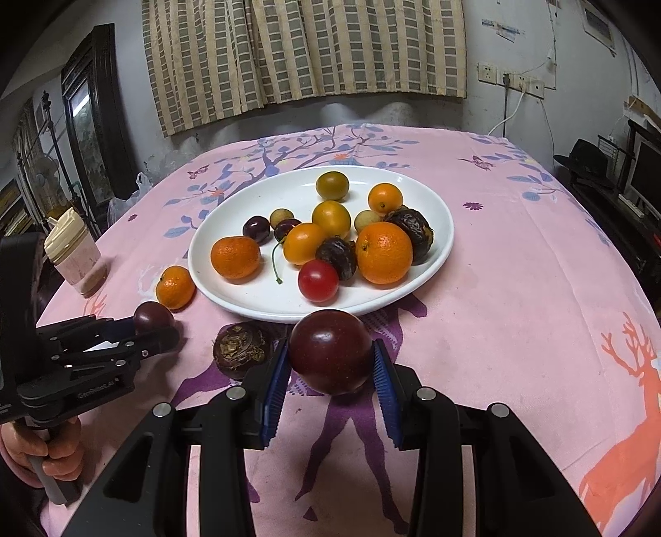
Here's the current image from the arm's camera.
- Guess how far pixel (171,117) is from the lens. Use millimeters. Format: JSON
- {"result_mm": 898}
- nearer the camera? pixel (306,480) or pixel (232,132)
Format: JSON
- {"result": "pixel (306,480)"}
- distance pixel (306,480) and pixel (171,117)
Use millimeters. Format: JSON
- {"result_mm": 1474}
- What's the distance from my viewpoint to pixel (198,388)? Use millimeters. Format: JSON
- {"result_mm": 154}
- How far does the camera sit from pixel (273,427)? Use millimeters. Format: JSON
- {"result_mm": 74}
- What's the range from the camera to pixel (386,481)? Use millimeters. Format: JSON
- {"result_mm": 103}
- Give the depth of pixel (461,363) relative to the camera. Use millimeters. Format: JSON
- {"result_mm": 144}
